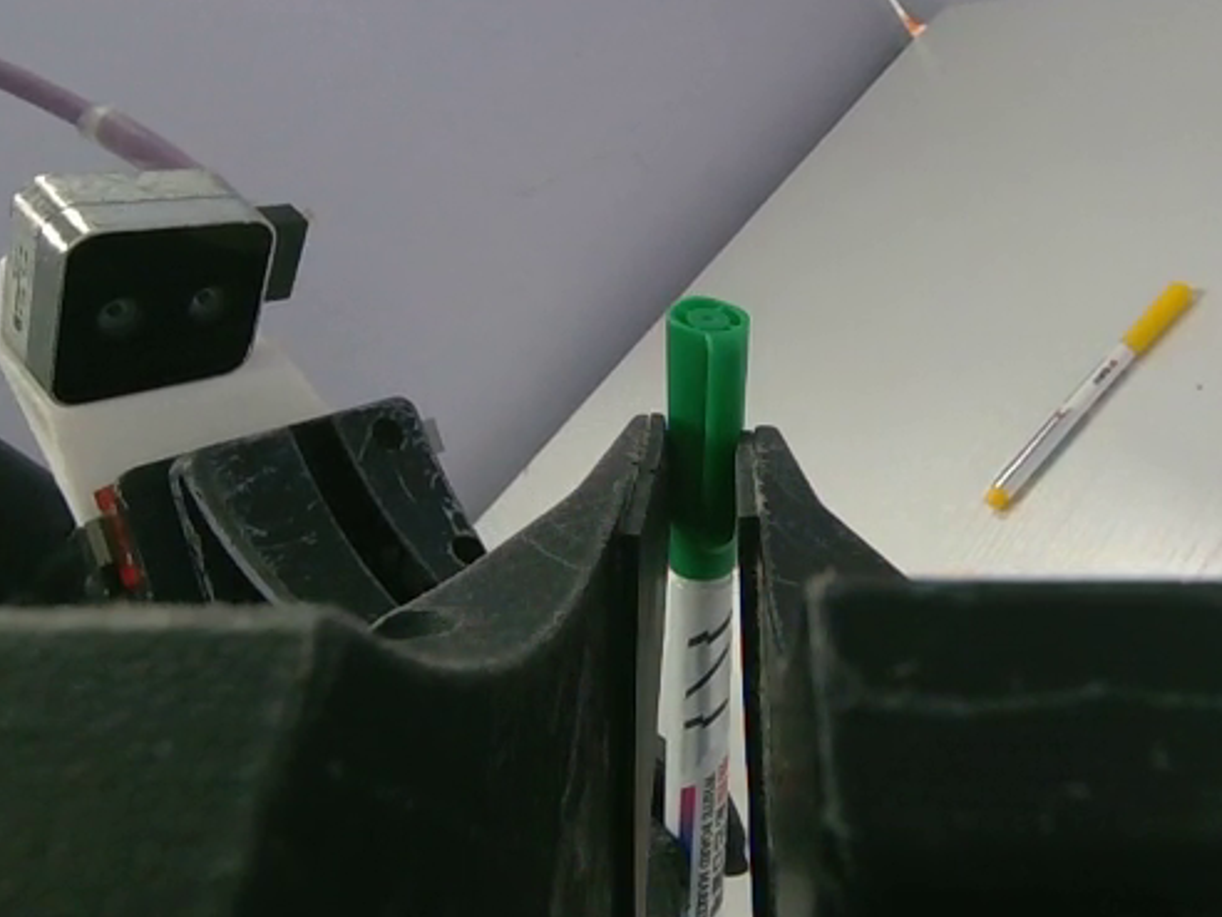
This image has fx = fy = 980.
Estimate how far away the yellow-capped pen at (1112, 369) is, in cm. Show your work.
Real size: about 14.1 cm
Opposite edges: (991, 503), (1188, 286)
Size in pixels = sqrt((1188 - 991)^2 + (503 - 286)^2) = 293 px
Distance = focal length * real size / size in pixels = 980 * 14.1 / 293 = 47.2 cm
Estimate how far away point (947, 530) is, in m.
0.461
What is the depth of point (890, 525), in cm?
48.6
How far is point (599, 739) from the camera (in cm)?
7.7
